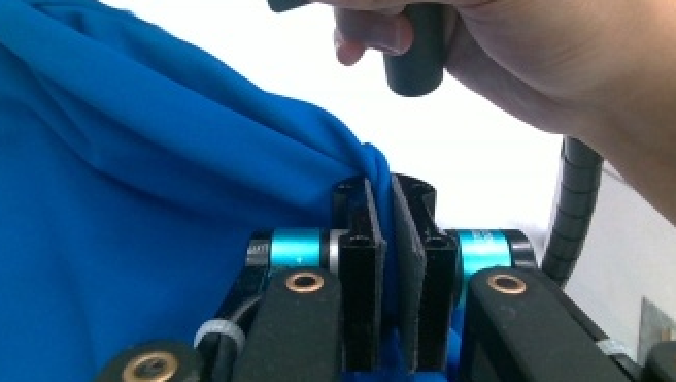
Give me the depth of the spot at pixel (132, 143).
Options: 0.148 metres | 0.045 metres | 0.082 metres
0.148 metres

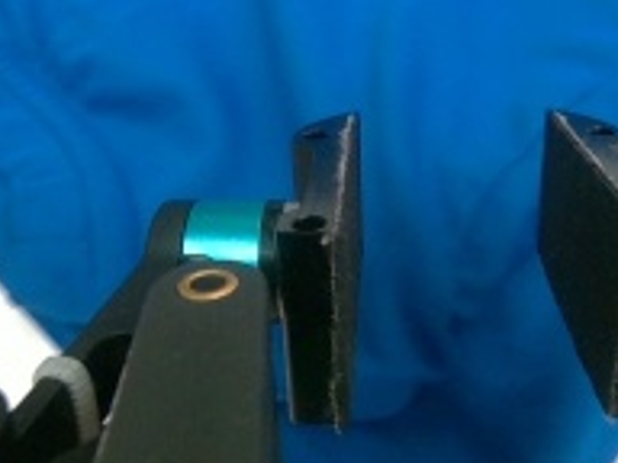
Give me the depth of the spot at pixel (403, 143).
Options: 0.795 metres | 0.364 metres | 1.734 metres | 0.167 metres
0.167 metres

